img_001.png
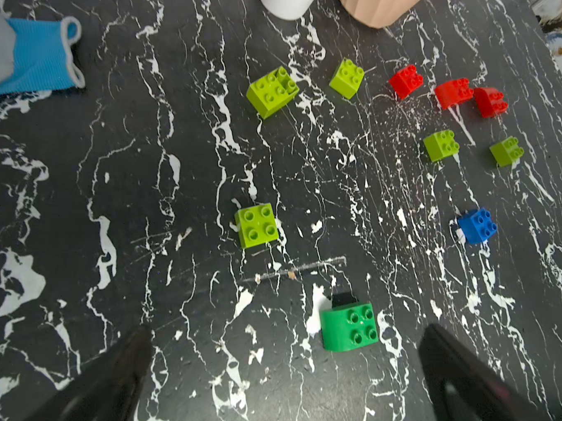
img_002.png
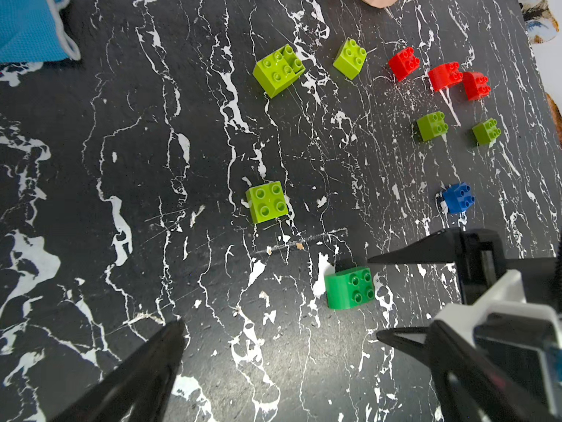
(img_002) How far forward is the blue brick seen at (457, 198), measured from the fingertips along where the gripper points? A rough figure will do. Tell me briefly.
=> The axial distance from the jaws to the blue brick seen at (457, 198) is 0.25 m.
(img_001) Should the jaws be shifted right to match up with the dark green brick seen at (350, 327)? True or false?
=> True.
